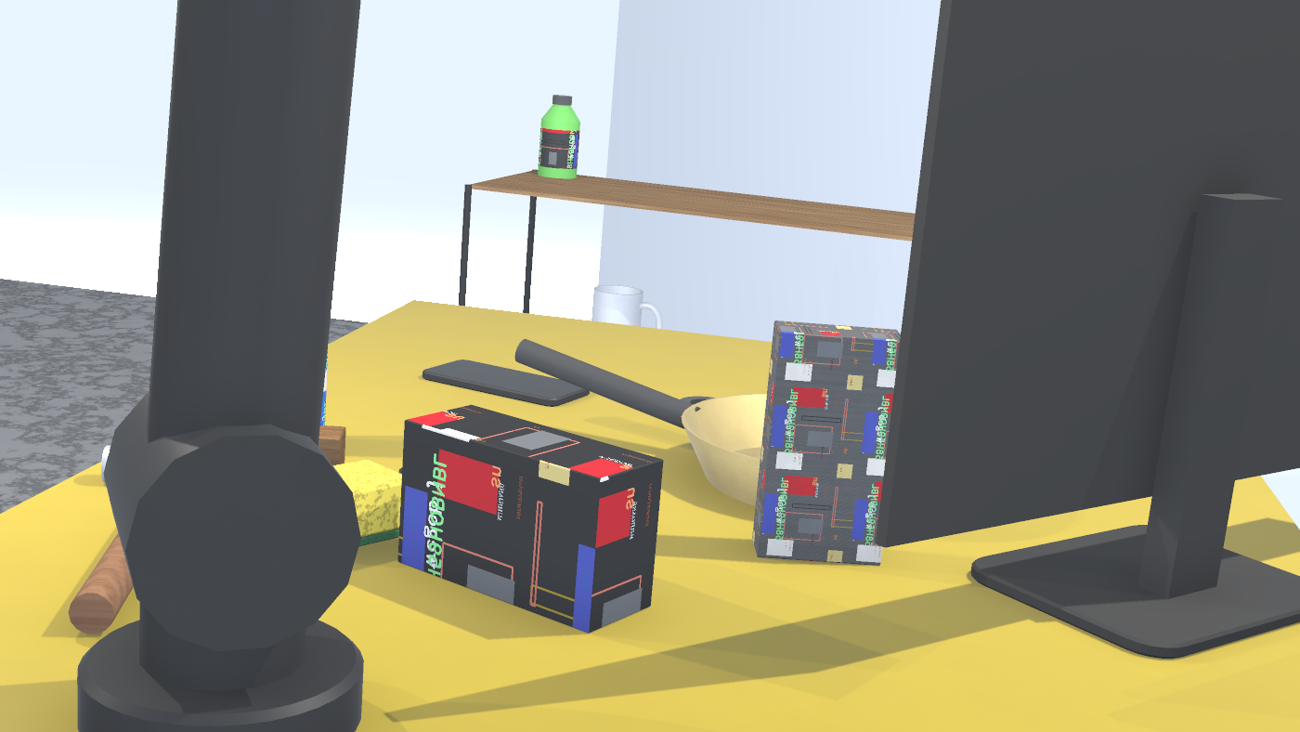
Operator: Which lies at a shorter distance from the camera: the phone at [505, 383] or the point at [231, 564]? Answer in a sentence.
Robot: In this photo, of the phone at [505, 383] and the point at [231, 564], the one closer to the camera is the point at [231, 564].
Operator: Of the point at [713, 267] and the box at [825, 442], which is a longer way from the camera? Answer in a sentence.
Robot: Of the pair the point at [713, 267] and the box at [825, 442], the one farther out is the point at [713, 267].
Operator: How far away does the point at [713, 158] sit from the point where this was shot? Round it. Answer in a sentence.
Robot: The camera is separated from the point at [713, 158] by 559 centimetres.
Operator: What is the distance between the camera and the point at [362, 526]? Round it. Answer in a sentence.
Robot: From the viewpoint of this photo, the point at [362, 526] is 105 centimetres away.
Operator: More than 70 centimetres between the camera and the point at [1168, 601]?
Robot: yes
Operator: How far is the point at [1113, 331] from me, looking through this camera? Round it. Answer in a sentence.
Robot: From the lens, the point at [1113, 331] is about 99 centimetres away.
